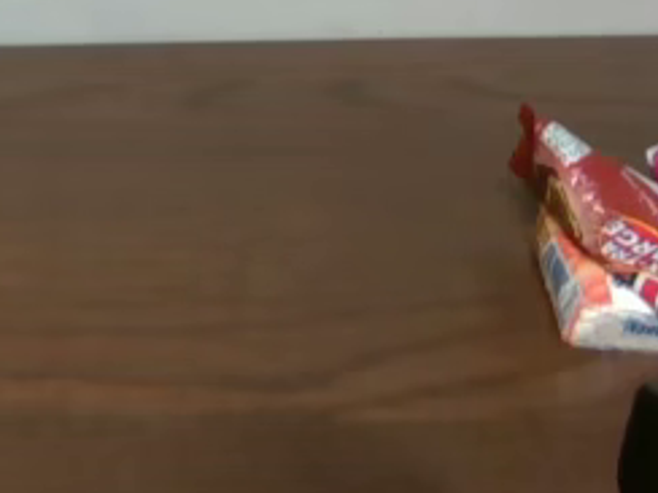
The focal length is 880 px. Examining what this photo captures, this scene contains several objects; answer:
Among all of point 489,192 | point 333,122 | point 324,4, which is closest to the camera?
point 489,192

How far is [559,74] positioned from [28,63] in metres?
0.349

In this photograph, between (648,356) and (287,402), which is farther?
(648,356)

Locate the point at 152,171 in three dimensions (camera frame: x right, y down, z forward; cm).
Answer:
(-9.5, -4.0, 46.3)

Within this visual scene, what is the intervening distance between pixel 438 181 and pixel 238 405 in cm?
19.1

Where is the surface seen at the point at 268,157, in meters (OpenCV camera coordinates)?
(-0.034, -0.049, 0.481)

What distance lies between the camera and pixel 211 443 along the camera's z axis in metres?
0.319

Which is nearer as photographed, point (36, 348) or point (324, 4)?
point (36, 348)

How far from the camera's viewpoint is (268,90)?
0.549m

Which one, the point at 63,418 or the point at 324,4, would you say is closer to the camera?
the point at 63,418

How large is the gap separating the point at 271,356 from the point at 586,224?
0.138 metres

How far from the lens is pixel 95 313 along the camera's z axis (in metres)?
0.368

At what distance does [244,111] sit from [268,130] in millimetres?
27

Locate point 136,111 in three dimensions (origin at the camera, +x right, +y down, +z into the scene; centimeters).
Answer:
(-11.6, -8.1, 51.6)

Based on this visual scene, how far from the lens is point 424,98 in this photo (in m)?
0.549

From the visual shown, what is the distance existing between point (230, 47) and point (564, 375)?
340 mm

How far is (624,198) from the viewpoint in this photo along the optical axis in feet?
1.253

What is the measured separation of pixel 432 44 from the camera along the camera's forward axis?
62.0 centimetres

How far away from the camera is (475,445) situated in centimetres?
33.0

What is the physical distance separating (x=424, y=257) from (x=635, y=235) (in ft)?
0.293

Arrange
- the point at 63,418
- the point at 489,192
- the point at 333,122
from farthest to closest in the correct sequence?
1. the point at 333,122
2. the point at 489,192
3. the point at 63,418

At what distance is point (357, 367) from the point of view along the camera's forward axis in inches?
14.02

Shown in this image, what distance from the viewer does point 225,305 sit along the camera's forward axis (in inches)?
14.93
